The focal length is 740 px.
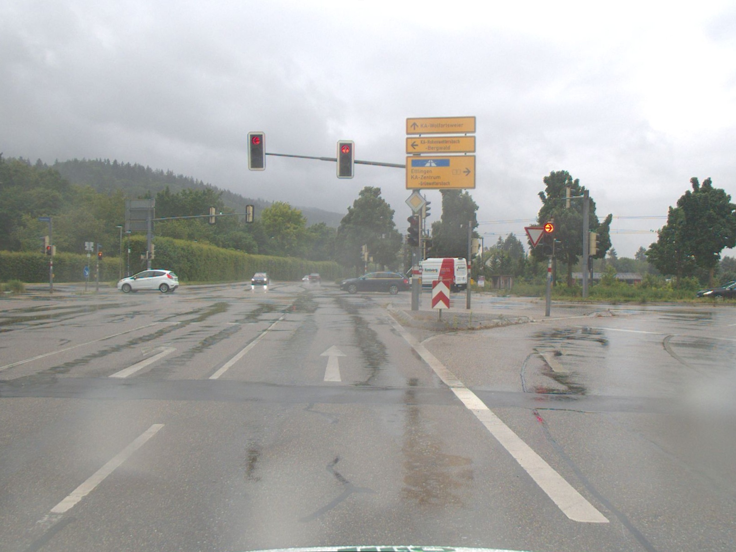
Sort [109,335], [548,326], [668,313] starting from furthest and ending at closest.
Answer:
[668,313], [548,326], [109,335]

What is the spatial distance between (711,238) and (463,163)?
3675 centimetres

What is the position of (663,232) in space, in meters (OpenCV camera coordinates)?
(29.39, -4.15, 74.26)

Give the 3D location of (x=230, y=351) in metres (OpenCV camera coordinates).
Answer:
(-2.51, 1.32, 13.50)

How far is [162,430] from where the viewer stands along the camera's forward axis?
275 inches

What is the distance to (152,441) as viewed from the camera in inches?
258

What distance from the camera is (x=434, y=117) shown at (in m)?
27.8

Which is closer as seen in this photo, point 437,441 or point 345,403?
point 345,403

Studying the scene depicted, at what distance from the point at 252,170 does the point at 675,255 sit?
56.9 meters

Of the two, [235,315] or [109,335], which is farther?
[235,315]

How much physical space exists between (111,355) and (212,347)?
6.32ft

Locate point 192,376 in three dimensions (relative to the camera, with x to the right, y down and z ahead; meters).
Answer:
(-2.45, 1.33, 10.32)

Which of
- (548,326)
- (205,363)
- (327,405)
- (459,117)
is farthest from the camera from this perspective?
(459,117)

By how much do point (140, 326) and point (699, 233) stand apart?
49.6 metres

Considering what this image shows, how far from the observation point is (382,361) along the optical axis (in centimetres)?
2068

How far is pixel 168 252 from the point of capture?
6892cm

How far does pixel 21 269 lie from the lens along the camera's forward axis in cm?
6506

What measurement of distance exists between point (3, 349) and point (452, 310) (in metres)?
11.6

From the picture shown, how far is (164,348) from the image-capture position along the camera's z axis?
13.8 metres

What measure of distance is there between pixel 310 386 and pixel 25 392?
3.47 m

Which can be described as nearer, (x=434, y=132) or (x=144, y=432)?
(x=144, y=432)

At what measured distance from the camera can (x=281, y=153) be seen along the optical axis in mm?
27990

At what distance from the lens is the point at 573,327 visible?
2199 centimetres
